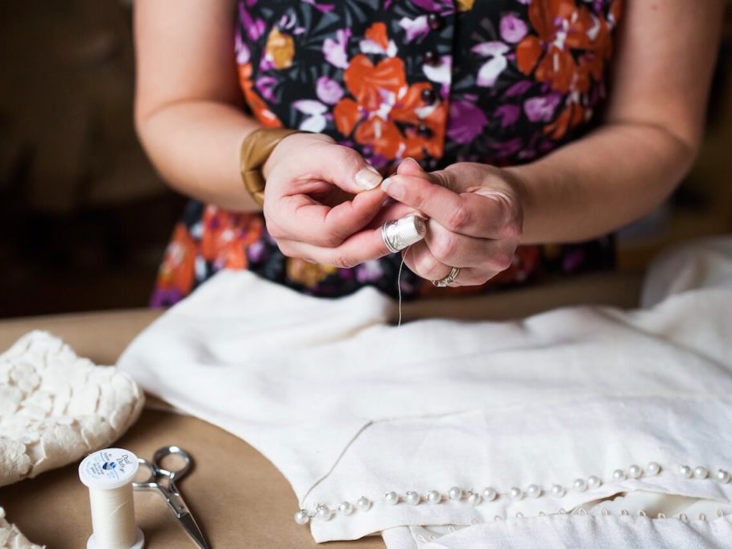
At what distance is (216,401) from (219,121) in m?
0.29

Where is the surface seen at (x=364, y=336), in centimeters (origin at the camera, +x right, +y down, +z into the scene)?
(0, 6, 75)

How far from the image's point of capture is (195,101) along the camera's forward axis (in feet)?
2.83

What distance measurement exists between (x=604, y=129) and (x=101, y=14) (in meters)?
1.57

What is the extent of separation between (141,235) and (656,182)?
1759mm

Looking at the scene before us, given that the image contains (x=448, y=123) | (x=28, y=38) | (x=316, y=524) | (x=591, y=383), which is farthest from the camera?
(x=28, y=38)

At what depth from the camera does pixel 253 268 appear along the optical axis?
36.0 inches

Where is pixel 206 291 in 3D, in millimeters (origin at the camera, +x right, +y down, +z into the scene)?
(-164, 18, 827)

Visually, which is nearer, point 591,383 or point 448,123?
point 591,383

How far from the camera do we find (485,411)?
67 cm

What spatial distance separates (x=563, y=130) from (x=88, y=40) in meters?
1.53

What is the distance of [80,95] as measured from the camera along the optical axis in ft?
6.58

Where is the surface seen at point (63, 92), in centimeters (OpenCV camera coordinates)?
(-75, -45, 199)

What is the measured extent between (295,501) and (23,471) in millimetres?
201

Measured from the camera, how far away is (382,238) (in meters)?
0.58

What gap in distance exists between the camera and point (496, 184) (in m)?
0.64

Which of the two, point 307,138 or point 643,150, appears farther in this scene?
point 643,150

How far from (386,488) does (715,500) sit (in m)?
0.25

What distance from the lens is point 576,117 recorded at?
87 centimetres

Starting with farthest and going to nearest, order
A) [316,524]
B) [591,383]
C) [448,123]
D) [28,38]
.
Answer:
[28,38] > [448,123] > [591,383] > [316,524]

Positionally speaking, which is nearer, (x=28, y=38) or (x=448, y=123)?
(x=448, y=123)

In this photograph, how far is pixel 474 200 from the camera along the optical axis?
22.9 inches

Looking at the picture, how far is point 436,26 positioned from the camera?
2.58ft
